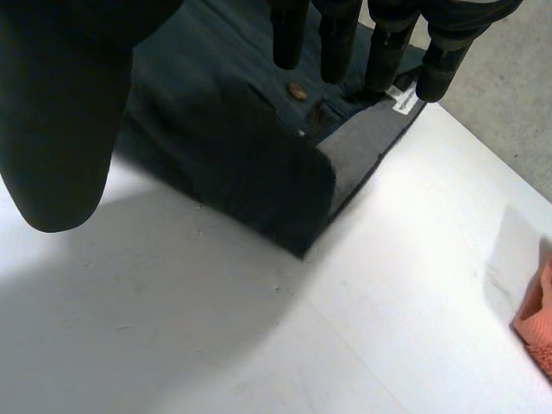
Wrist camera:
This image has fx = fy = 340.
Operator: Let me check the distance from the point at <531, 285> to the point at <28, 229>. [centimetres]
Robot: about 35.1cm
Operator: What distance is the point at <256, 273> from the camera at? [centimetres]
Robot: about 14.7cm
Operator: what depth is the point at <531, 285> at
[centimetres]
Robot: about 28.5cm
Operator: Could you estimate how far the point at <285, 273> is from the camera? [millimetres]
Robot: about 155mm
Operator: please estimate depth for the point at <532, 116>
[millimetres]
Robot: about 515mm
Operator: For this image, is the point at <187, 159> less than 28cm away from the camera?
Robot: yes
